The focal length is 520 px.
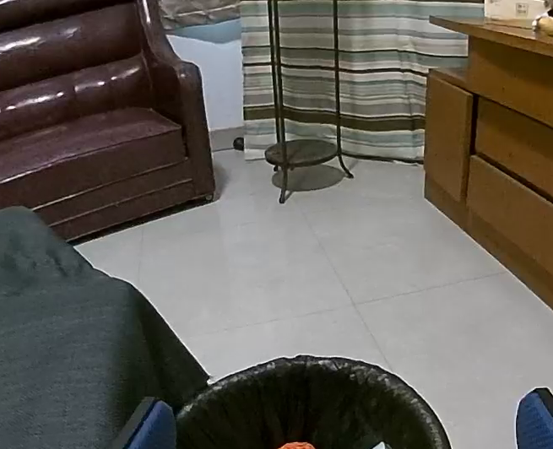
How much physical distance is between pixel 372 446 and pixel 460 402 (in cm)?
64.4

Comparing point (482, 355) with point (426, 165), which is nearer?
point (482, 355)

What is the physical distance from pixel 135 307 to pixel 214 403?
11.3 centimetres

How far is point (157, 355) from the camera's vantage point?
0.401 m

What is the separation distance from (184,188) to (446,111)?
0.963 meters

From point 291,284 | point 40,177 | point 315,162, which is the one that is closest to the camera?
point 291,284

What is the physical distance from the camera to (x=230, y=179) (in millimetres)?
2167

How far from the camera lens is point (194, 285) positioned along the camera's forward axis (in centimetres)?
148.9

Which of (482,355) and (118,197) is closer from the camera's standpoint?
(482,355)

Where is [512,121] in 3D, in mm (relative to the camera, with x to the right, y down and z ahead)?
(586, -269, 1195)

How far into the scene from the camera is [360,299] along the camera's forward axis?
134.4cm

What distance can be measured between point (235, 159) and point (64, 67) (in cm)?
89.7

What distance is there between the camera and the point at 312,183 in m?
2.028

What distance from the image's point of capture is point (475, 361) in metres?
1.066

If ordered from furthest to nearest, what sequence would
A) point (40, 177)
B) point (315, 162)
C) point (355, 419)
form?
point (315, 162) > point (40, 177) > point (355, 419)

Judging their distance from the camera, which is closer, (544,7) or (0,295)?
(0,295)

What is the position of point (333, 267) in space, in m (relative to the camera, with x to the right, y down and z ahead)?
(0.164, 0.123, 1.495)

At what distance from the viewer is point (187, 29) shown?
2259 millimetres

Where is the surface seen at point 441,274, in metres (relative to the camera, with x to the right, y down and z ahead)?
(0.462, 0.138, 1.398)

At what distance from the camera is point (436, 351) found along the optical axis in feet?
3.682

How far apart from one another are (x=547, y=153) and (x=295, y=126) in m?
1.282

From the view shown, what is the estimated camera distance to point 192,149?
186.3 centimetres

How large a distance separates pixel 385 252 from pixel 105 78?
4.488 feet
